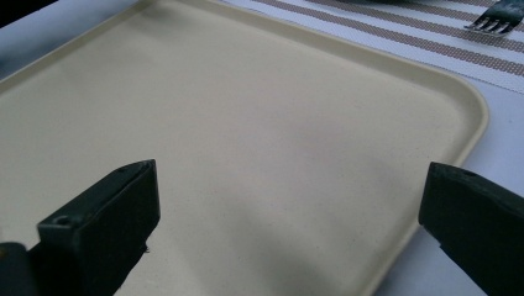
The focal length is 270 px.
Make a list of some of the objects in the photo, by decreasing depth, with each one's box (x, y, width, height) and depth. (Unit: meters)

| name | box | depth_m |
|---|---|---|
| striped placemat | [222, 0, 302, 94] | 0.203 |
| black fork | [465, 0, 59, 37] | 0.193 |
| beige tray | [0, 0, 488, 296] | 0.160 |

